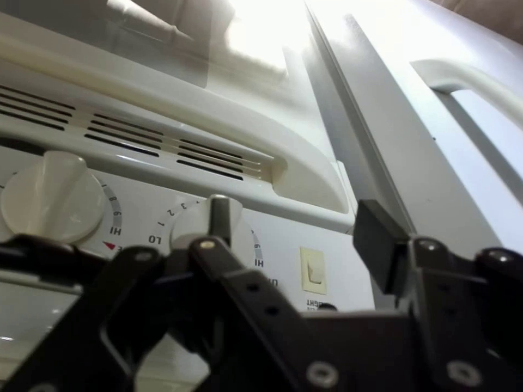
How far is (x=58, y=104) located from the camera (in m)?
0.264

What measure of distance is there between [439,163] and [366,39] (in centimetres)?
22.4

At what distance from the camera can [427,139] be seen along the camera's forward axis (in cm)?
32.4

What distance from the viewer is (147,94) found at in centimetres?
26.7

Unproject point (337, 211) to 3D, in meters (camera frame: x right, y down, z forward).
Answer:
(0.058, 0.012, 0.314)

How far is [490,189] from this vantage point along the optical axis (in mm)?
289

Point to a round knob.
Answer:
(192, 223)

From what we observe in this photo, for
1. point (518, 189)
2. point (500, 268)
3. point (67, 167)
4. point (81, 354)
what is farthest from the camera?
point (518, 189)

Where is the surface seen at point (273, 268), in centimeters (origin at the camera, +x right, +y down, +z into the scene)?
(0.7, 4.5, 25.0)

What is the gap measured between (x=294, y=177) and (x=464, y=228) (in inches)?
4.61

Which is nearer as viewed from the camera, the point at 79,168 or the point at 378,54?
the point at 79,168

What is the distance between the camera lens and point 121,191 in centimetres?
23.3

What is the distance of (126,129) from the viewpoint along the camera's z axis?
27.2 centimetres

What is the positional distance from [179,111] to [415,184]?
18.8 cm

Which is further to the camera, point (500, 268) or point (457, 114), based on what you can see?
point (457, 114)

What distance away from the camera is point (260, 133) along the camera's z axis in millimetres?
297

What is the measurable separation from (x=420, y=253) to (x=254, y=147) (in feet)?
0.645

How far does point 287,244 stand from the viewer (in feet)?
0.879
